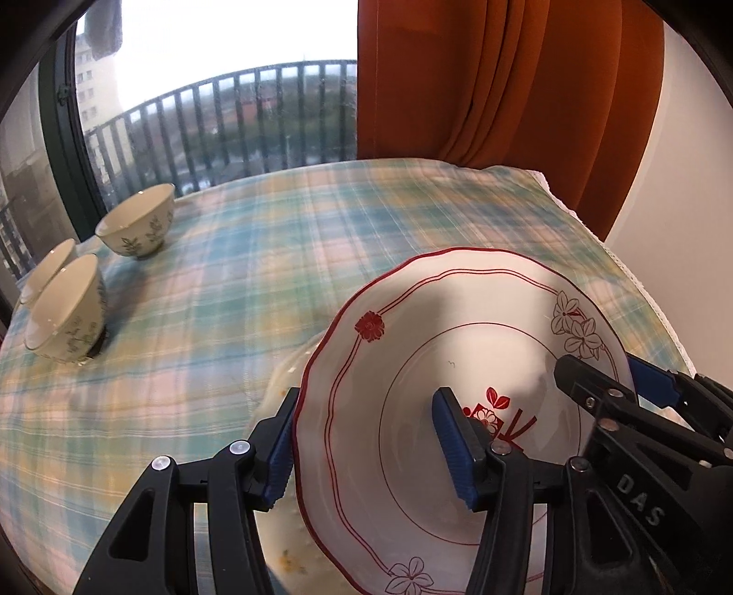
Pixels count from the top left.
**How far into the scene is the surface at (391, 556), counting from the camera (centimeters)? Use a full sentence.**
The camera is separated from the surface at (391, 556) by 7.6 cm.

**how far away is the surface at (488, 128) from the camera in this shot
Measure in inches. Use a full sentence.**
The distance between the lens and the surface at (488, 128) is 15.0 in.

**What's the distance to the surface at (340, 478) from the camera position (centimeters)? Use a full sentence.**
The camera sees the surface at (340, 478) at a depth of 9.2 cm.

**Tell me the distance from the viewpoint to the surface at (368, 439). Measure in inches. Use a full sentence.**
The surface at (368, 439) sits 4.3 in from the camera.

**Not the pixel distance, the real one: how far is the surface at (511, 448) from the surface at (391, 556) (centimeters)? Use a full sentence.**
The distance from the surface at (511, 448) to the surface at (391, 556) is 5.9 cm.

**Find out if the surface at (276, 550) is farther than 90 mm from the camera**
Yes

